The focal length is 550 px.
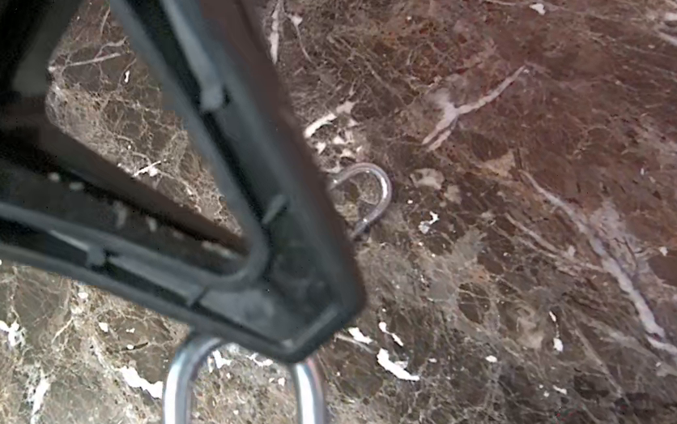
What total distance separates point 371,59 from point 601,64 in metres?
0.120

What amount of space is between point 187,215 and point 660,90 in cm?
33.1

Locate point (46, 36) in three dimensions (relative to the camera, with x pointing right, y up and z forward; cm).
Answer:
(-4.6, 2.7, 7.9)

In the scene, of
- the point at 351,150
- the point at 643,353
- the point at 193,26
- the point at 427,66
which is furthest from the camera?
the point at 427,66

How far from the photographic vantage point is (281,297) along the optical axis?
0.070m

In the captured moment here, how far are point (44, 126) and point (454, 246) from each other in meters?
0.255

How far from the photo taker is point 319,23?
0.393 meters

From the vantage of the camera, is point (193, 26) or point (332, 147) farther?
point (332, 147)

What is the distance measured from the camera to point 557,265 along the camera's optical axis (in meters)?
0.313

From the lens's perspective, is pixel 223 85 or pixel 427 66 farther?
pixel 427 66

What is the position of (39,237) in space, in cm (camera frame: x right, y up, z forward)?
(-4.0, -0.3, 6.6)

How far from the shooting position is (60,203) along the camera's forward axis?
2.66 inches

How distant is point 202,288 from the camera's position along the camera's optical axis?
0.230 ft

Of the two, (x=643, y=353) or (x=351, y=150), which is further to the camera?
(x=351, y=150)

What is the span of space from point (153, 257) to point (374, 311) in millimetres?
244

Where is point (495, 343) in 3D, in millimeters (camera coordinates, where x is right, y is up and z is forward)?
(71, -61, 296)

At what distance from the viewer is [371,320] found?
0.987 ft

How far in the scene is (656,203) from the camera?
325 millimetres

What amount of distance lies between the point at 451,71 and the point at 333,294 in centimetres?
31.6

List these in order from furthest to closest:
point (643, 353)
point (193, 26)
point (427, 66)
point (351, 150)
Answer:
point (427, 66), point (351, 150), point (643, 353), point (193, 26)

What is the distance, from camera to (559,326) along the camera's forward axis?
0.980 feet

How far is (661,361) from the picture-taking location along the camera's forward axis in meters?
0.292

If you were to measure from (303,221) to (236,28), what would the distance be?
2.2cm
